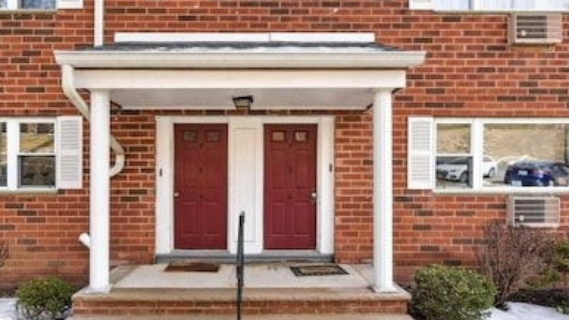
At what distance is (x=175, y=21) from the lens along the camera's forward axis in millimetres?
6398

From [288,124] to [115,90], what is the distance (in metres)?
2.63

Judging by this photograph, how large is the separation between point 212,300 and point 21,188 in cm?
351

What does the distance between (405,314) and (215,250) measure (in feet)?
9.48

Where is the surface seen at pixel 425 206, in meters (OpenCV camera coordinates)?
(2.05, 0.68, 6.54)

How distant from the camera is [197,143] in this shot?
656 centimetres

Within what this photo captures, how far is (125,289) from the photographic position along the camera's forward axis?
4934 millimetres

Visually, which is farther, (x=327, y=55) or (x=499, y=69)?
(x=499, y=69)

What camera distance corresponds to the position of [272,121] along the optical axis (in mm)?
6565

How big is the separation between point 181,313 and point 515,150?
5270 mm

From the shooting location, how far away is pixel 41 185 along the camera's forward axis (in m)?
6.19

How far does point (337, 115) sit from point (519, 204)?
2.89 m

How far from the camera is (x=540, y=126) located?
22.1 ft

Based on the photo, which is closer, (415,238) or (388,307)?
(388,307)

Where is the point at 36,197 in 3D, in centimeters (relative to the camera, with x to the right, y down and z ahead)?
(-359, 54, 608)

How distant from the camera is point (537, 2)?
6.79 metres

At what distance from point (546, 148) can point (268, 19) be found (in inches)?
177

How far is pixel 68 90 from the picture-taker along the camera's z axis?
15.6 ft

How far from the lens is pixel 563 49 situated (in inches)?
264

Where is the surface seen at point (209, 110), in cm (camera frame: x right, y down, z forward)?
(-112, -73, 647)

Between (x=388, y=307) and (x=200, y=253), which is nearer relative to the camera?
(x=388, y=307)
